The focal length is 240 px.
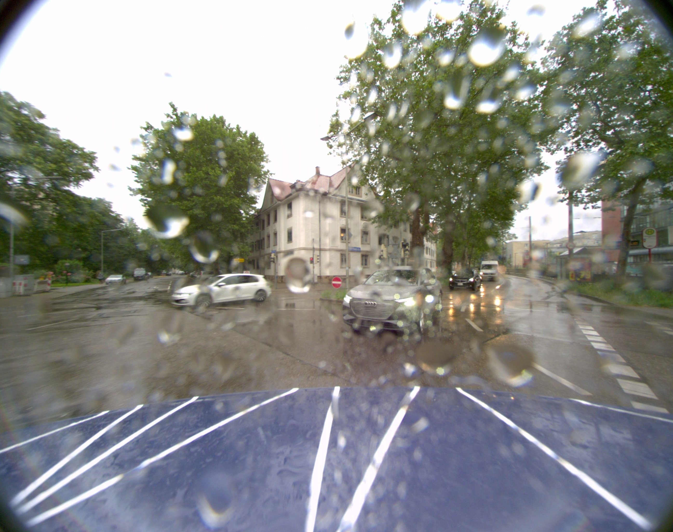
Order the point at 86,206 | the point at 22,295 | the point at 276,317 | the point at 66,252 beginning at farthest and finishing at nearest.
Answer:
the point at 66,252 > the point at 86,206 > the point at 22,295 > the point at 276,317

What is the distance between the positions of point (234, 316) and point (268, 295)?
1.90 meters

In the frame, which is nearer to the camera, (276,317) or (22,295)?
(276,317)

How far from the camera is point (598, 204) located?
46.2 ft

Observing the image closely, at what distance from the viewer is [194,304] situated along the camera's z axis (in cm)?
968

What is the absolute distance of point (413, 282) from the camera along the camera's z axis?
6.99m

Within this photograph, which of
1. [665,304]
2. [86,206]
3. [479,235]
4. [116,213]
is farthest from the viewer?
[116,213]

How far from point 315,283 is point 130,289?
60.9 feet

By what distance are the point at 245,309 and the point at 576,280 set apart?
2376cm

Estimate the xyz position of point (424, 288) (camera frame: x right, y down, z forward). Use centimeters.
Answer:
(228, 51, 621)

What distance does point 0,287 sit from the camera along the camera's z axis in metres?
15.5

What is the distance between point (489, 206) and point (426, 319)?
21.6 meters

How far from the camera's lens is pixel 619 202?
49.7 feet

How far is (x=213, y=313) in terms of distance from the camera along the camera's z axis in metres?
10.0

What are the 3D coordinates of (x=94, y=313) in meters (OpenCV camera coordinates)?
(-10.60, 1.95, 10.30)

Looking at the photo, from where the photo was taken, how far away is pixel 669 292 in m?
10.3

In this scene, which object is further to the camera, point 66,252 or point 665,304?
point 66,252

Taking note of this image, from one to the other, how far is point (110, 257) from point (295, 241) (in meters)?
56.4

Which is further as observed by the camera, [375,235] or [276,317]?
[375,235]

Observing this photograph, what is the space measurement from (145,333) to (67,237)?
23380 mm

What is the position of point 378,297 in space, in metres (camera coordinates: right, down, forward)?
(0.95, 0.67, 5.55)

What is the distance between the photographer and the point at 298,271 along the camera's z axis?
84.4 ft

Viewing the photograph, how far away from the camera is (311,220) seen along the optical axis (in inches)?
1008
